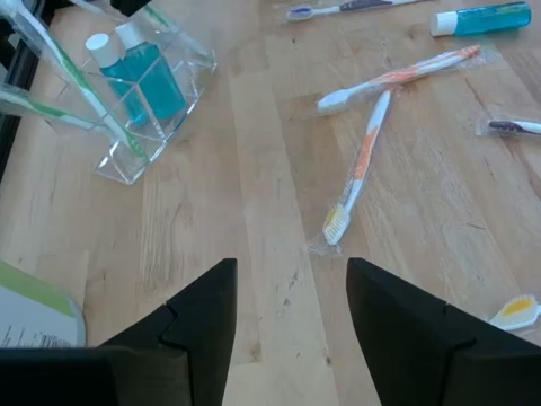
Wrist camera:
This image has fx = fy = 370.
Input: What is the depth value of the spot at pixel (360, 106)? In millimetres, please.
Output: The spot at pixel (360, 106) has a depth from the camera of 365 millimetres.
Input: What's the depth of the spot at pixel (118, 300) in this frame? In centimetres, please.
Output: From where the picture was taken, the spot at pixel (118, 300) is about 28.8 centimetres away.
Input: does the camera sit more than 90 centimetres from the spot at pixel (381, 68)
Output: no
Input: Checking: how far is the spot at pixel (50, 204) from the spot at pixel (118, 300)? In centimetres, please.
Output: As the crow flies, the spot at pixel (50, 204) to the spot at pixel (118, 300) is 13.5 centimetres.
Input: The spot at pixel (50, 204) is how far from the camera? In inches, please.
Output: The spot at pixel (50, 204) lies at roughly 13.7 inches from the camera.
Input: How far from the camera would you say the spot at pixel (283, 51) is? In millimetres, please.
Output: Measured from the camera, the spot at pixel (283, 51) is 423 millimetres away.
